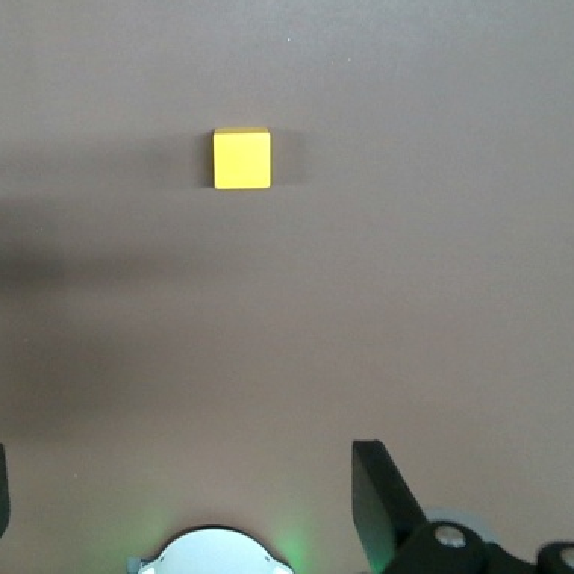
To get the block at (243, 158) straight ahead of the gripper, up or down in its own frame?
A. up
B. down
A

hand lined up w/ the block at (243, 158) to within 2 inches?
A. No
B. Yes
A

